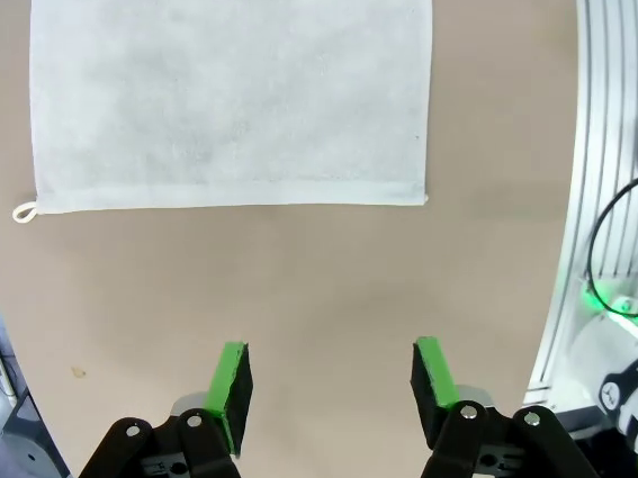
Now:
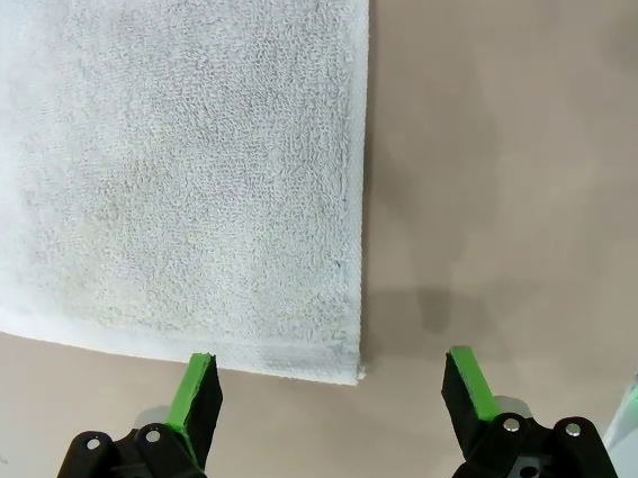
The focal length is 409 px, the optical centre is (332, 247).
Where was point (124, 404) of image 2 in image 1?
[264, 251]
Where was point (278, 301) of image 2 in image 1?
[384, 160]
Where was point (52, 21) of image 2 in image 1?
[261, 7]
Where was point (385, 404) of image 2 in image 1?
[436, 224]
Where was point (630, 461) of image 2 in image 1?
[591, 346]
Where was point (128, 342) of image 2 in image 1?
[284, 196]
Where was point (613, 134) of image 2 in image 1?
[533, 83]
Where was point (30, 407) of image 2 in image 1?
[157, 285]
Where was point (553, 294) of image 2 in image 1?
[513, 157]
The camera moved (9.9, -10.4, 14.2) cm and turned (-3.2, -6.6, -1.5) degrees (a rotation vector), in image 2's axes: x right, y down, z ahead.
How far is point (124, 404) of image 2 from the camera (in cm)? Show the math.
In image 1: (264, 251)
Lens distortion: too large to triangulate
Estimated depth ≈ 19.7 cm
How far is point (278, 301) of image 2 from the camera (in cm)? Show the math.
In image 1: (384, 160)
Lens distortion: small
With the camera's turn undone = (384, 160) rotated by (3.2, 6.6, 1.5) degrees = (437, 136)
Parallax in y = 136 - 301 = -165 px
Pixels from centre = 136 - 247 = -111 px
Depth = (focal length × move down - pixels from centre × move ahead) / parallax = (409 × (-10.4) - (-111) × 14.2) / (-165) = (-4253.6 - (-1576.2)) / (-165) = -2677.4 / (-165) = 16.2 cm
